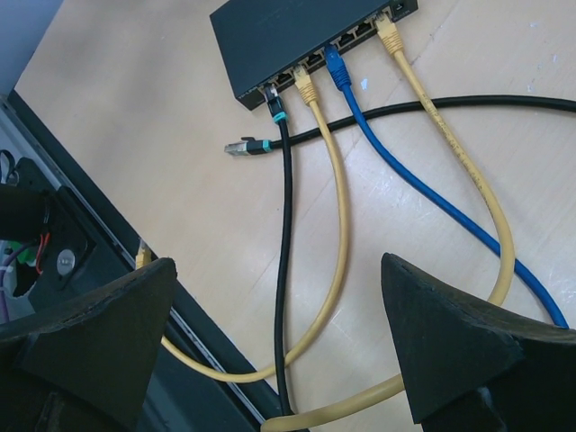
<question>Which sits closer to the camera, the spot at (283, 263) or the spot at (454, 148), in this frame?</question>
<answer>The spot at (454, 148), by the look of it.</answer>
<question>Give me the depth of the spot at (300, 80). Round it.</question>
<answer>Looks like 28 centimeters.</answer>
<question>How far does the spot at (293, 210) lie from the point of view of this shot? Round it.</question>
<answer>Estimated at 28 centimeters.</answer>
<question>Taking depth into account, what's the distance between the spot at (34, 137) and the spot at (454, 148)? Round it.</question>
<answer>Approximately 51 centimeters.</answer>
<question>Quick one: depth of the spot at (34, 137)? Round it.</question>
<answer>I'd estimate 47 centimeters.</answer>
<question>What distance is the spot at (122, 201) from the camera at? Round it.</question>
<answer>The camera is 37 centimeters from the spot at (122, 201).</answer>
